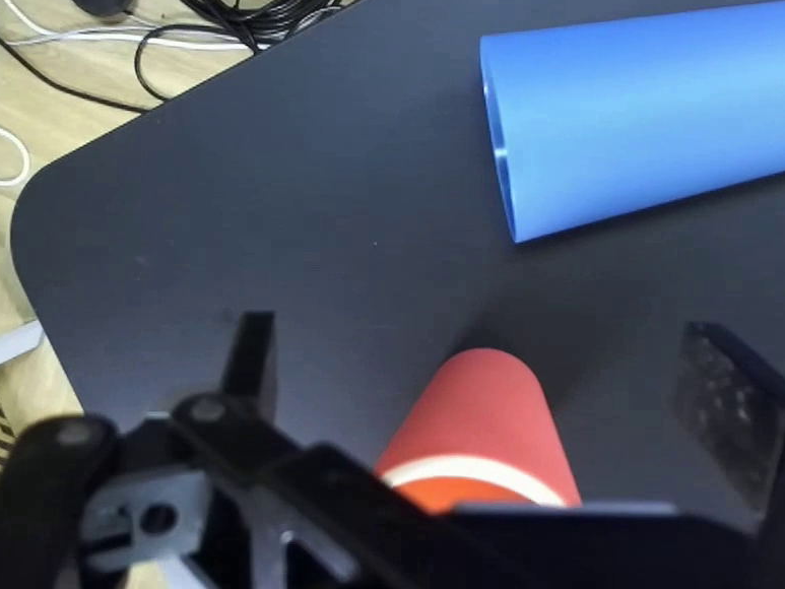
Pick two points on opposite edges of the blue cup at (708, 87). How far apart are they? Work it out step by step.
True size ≈ 7.0 cm
Opposite edges: (698, 11), (723, 188)
Apparent size = √((723 - 698)² + (188 - 11)²) = 179 px
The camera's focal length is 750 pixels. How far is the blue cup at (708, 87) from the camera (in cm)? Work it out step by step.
Depth = focal length · true size / apparent size = 750 · 7.0 / 179 = 29.3 cm
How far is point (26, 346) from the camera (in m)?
1.30
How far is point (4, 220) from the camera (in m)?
1.33
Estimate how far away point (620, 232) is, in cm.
35.8
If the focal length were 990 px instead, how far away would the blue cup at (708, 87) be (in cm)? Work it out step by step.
Depth = focal length · true size / apparent size = 990 · 7.0 / 179 = 38.7 cm
